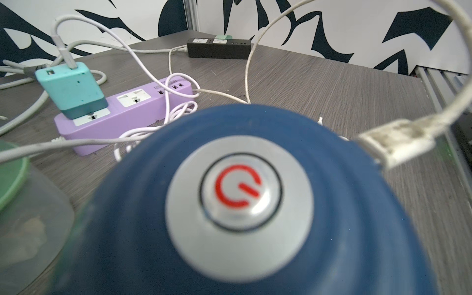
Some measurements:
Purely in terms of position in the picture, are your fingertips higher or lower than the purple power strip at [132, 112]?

lower

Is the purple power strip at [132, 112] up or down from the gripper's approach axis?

up

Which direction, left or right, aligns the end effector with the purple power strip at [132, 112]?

left

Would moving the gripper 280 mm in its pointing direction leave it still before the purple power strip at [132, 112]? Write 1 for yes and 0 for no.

0

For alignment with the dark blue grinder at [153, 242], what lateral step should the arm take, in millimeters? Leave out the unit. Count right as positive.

-36

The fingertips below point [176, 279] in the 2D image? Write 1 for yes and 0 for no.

0

